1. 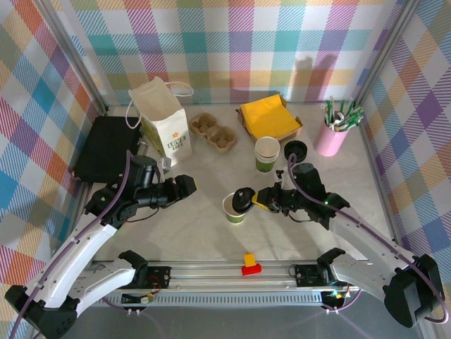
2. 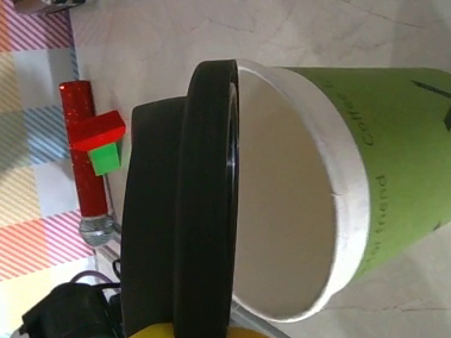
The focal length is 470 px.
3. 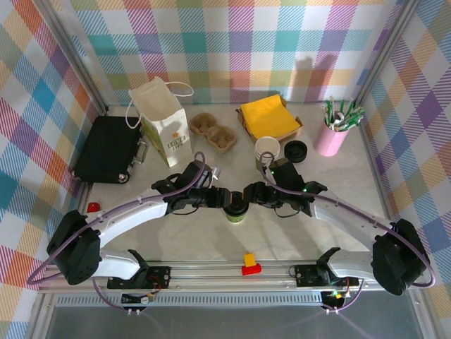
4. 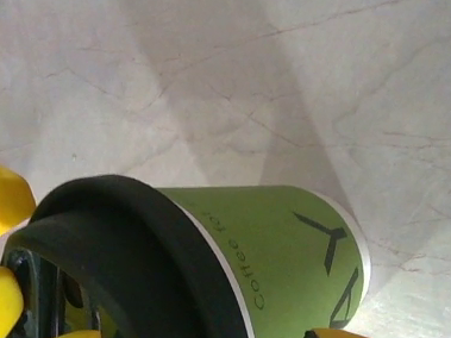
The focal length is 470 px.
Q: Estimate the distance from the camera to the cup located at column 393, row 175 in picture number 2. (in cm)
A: 13.2
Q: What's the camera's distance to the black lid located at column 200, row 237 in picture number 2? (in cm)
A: 8.0
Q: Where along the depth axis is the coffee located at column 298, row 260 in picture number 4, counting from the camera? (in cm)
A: 13.3
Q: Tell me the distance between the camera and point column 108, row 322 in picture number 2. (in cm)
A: 45.1
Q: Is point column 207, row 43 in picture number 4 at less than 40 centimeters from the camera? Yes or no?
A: yes
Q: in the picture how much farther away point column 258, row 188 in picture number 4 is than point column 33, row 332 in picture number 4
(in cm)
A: 4.9
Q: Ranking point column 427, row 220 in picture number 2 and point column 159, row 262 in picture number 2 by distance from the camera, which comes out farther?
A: point column 427, row 220 in picture number 2
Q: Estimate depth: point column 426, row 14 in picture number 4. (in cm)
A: 16.9
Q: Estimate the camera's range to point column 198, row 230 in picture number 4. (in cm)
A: 11.1
